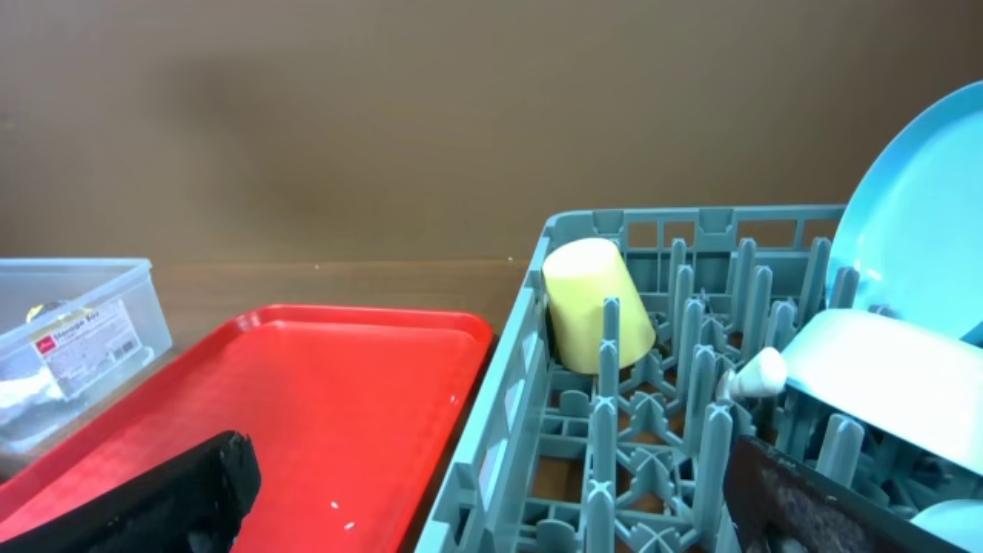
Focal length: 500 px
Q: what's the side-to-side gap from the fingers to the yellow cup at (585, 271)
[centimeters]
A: 6.7 cm right, roughly.
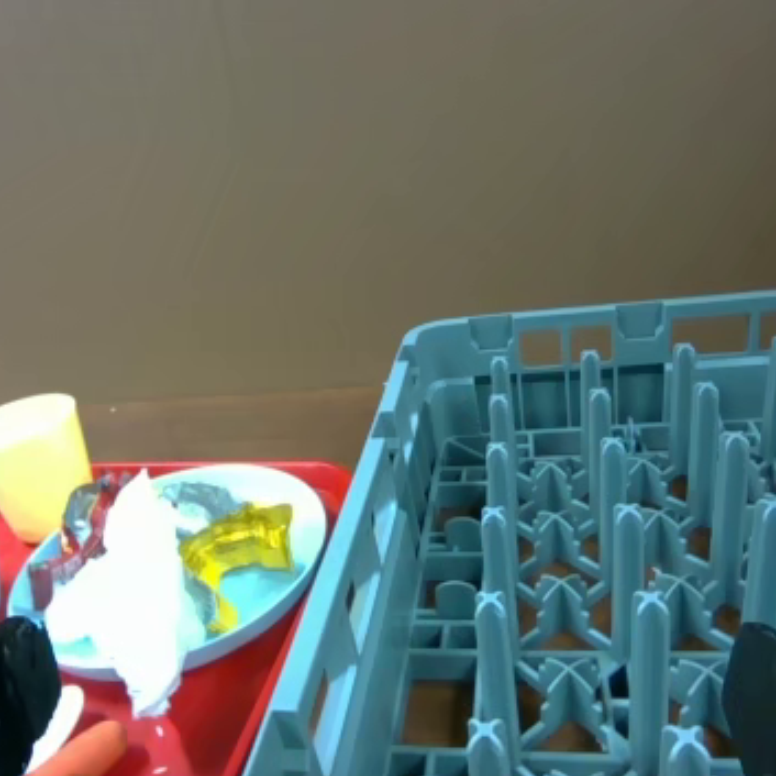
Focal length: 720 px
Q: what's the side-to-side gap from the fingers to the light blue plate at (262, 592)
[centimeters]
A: 6.7 cm left, roughly.
